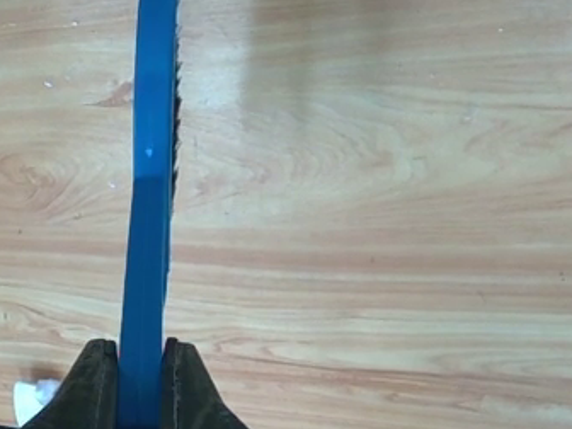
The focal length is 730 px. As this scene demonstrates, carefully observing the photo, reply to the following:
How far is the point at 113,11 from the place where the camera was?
0.971 feet

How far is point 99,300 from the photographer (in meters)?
0.363

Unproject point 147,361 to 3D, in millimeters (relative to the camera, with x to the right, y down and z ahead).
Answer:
(-23, 24, 116)

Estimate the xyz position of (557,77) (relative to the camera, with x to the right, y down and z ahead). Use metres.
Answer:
(0.091, -0.046, 0.277)

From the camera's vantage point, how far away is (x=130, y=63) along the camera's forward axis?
12.01 inches

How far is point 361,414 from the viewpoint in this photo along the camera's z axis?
35.8 cm

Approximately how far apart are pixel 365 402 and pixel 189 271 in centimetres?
10.4

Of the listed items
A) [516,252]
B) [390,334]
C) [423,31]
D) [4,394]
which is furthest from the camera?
[4,394]

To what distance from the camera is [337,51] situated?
0.287 m

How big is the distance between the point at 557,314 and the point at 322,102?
0.414 feet

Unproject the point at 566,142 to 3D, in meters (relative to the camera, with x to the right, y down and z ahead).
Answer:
(0.097, -0.025, 0.286)

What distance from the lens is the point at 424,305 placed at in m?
0.326

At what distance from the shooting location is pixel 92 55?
0.306 m

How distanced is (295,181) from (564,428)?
0.520ft

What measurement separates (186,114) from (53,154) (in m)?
0.070

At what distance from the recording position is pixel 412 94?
0.289 metres

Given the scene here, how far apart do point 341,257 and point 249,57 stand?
0.094 m

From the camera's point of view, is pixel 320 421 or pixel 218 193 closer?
pixel 218 193

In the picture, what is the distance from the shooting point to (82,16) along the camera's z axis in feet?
0.981

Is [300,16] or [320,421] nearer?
[300,16]

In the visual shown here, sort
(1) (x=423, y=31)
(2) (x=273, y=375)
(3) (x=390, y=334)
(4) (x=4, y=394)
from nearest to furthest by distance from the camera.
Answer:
1. (1) (x=423, y=31)
2. (3) (x=390, y=334)
3. (2) (x=273, y=375)
4. (4) (x=4, y=394)

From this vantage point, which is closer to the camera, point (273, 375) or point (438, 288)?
point (438, 288)
